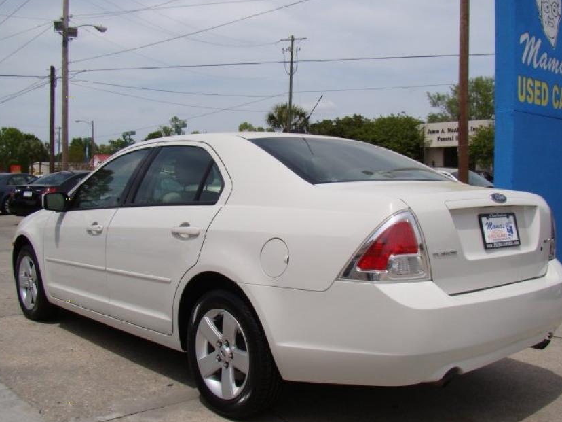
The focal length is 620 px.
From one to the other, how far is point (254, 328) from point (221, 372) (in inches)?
17.4

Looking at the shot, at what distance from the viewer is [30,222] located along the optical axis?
570 centimetres

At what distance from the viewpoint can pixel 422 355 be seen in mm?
2850

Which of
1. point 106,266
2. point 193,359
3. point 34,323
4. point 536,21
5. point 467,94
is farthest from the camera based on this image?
point 467,94

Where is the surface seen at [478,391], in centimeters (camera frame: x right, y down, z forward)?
(126, 116, 398)

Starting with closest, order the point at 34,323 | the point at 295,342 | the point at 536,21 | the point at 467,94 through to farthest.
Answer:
the point at 295,342, the point at 34,323, the point at 536,21, the point at 467,94

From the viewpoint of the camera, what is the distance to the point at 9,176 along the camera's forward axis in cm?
2278

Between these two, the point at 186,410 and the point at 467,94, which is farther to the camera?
the point at 467,94

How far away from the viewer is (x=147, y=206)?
422 cm

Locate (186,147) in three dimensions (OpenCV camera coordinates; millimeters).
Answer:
(-642, -432, 4235)

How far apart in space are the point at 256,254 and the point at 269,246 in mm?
91

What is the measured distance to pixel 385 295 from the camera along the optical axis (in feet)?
9.37

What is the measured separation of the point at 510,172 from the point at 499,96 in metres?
0.97

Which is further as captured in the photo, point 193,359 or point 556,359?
point 556,359

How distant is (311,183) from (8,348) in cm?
297

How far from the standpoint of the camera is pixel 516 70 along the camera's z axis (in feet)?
25.6

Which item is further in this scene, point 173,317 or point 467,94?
point 467,94

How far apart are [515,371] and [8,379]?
348cm

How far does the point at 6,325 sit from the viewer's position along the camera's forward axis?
554cm

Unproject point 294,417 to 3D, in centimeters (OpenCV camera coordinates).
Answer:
(8, 118, 354)

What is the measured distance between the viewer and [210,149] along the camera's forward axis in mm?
4013

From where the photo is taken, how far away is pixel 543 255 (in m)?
3.70

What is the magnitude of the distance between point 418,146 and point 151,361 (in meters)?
45.9
